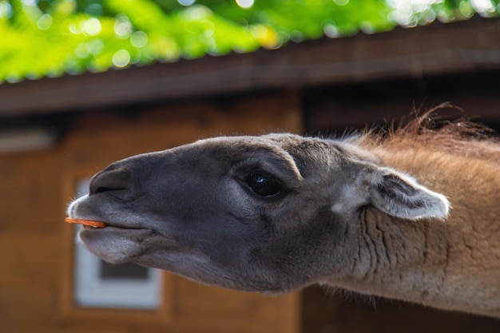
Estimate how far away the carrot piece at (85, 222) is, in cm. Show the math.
Edges: (64, 219), (105, 226)
Actual size ~ 19.2 cm
Apparent size = sqrt((105 - 64)**2 + (226 - 219)**2) = 42 px
Focal length ~ 730 px
Depth = focal length * actual size / apparent size = 730 * 19.2 / 42 = 333.7 cm
